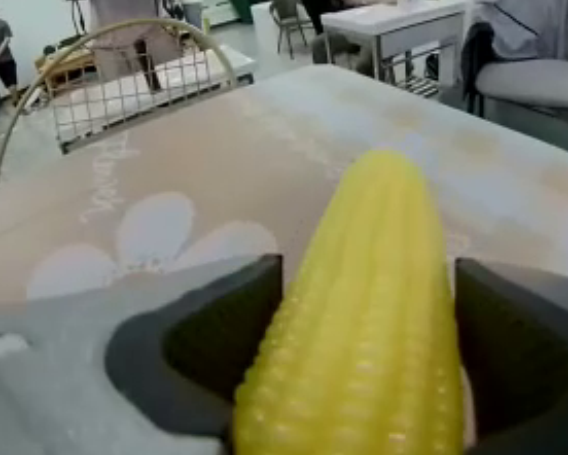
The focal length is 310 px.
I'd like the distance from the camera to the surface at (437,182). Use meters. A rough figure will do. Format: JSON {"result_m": 0.19}
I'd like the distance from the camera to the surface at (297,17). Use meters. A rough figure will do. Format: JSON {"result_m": 3.15}
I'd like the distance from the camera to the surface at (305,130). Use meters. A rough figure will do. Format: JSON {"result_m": 0.27}
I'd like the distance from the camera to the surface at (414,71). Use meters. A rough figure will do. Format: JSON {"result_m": 1.91}
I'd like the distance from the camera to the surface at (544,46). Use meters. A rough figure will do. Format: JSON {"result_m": 0.67}
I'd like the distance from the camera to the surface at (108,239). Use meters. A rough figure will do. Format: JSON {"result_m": 0.22}
